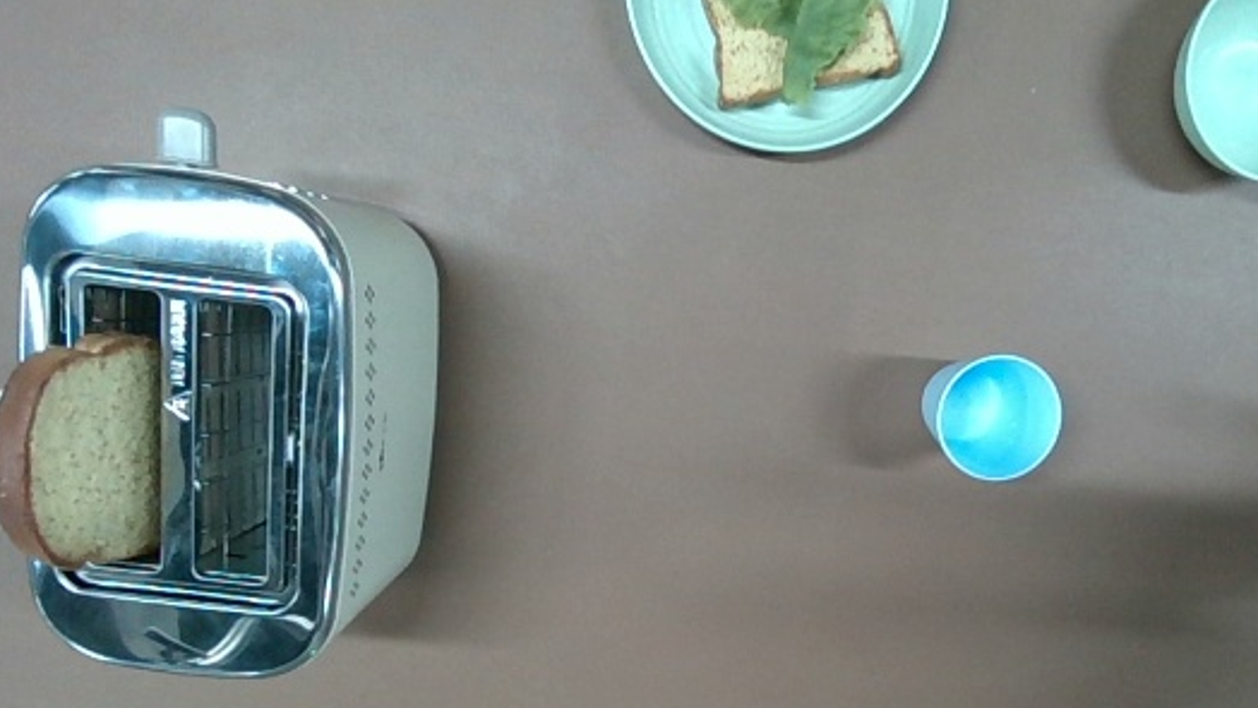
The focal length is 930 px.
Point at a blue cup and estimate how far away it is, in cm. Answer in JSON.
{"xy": [987, 406], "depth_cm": 62.5}
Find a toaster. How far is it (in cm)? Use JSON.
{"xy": [289, 298], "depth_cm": 43.7}
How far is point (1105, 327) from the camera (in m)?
0.642
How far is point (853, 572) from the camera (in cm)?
67.0
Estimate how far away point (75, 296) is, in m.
0.434
